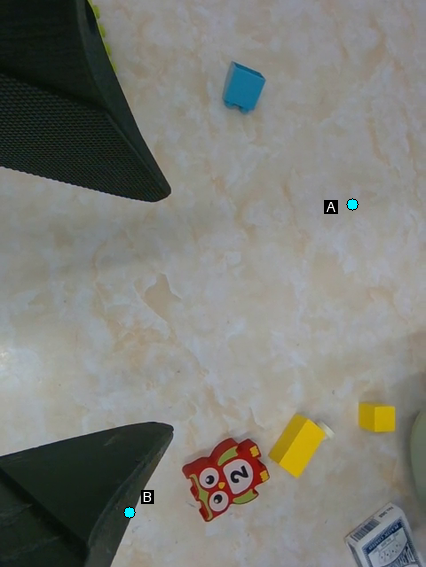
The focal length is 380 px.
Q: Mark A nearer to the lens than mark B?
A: no
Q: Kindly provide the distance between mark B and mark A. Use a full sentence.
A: The estimated distance from mark A to mark B is 0.396 metres.
